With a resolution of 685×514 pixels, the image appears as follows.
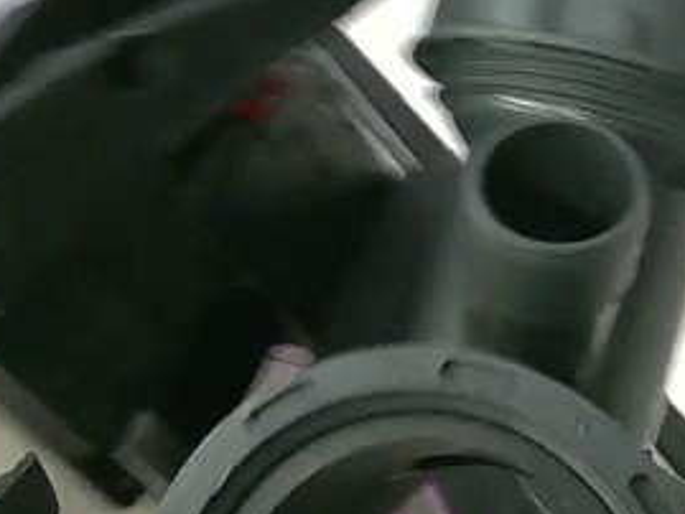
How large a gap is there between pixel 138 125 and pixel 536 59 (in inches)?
2.31

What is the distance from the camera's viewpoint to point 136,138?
0.497ft

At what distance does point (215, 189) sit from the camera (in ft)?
0.630

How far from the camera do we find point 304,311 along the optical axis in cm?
21.1

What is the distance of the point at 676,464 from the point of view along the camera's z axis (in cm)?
43.9

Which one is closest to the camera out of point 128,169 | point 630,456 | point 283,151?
point 630,456

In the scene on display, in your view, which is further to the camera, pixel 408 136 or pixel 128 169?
pixel 408 136

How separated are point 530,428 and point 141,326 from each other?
0.094m

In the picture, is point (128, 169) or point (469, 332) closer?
point (469, 332)

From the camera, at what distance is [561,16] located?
0.471 ft

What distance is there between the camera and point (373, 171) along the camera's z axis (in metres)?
0.228

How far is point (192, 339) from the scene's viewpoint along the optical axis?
188 mm

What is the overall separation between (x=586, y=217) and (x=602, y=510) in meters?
0.043

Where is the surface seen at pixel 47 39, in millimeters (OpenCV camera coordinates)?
(-45, -33, 159)

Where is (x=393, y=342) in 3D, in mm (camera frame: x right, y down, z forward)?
(10, 17, 199)

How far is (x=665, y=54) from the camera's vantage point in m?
0.139

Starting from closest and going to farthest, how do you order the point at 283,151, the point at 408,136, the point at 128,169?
1. the point at 128,169
2. the point at 283,151
3. the point at 408,136

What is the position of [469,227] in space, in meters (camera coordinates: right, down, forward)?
(0.015, -0.003, 0.119)

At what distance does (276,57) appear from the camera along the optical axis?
0.506 feet

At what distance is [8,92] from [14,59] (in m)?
0.013

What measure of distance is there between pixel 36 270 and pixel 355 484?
60mm
